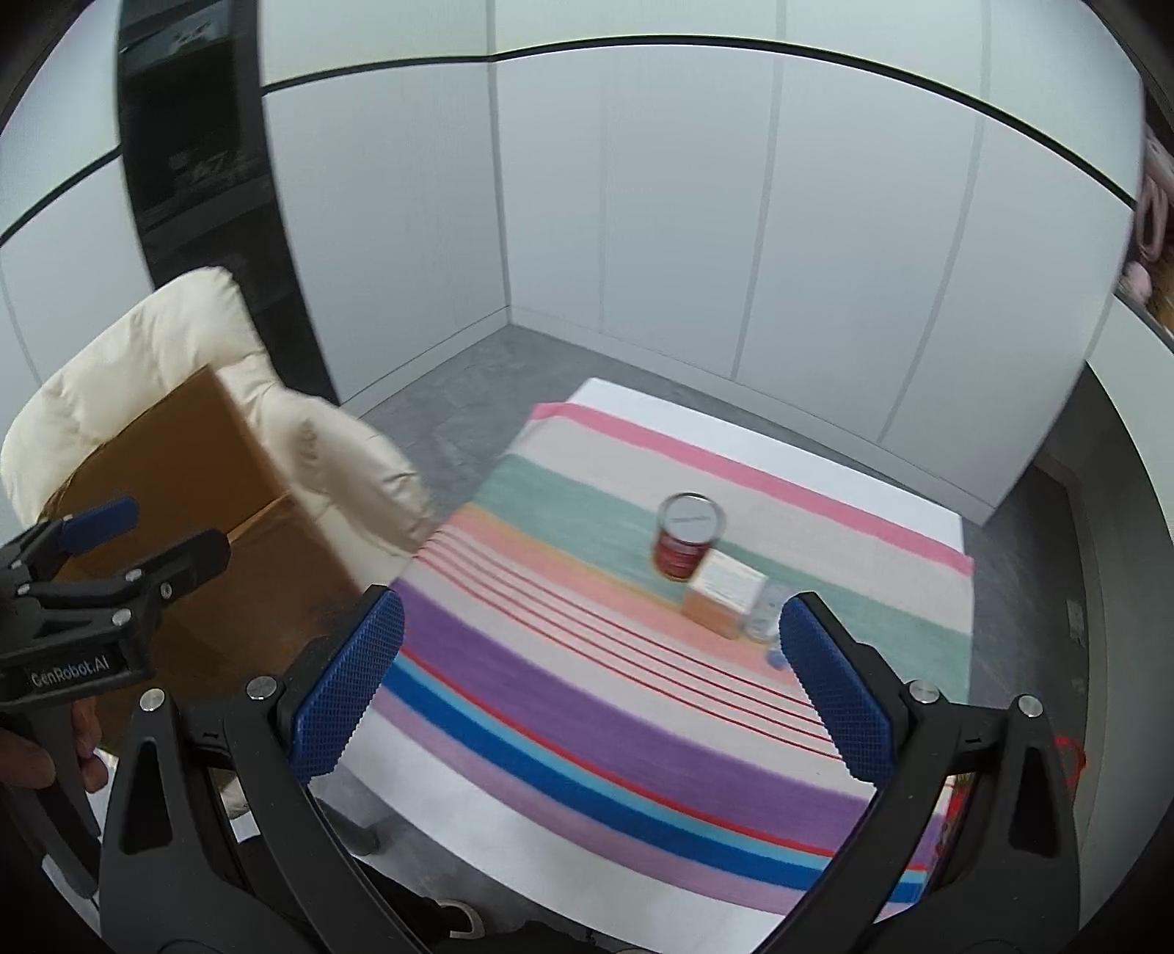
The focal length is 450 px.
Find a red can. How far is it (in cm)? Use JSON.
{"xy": [690, 521], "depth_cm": 37.3}
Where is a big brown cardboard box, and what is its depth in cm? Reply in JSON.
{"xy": [221, 461], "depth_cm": 40.9}
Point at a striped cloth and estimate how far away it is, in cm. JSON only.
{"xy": [552, 671], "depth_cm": 33.7}
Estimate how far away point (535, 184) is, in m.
1.239
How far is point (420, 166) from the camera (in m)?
1.050
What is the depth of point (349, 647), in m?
0.078
